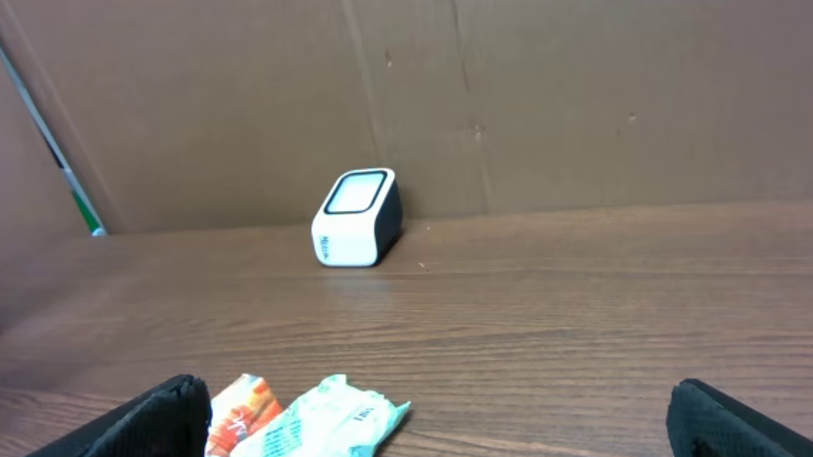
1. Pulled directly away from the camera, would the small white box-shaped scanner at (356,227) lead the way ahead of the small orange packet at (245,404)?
yes
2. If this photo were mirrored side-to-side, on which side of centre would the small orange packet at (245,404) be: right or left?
right
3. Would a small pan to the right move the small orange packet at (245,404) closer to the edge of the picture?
yes
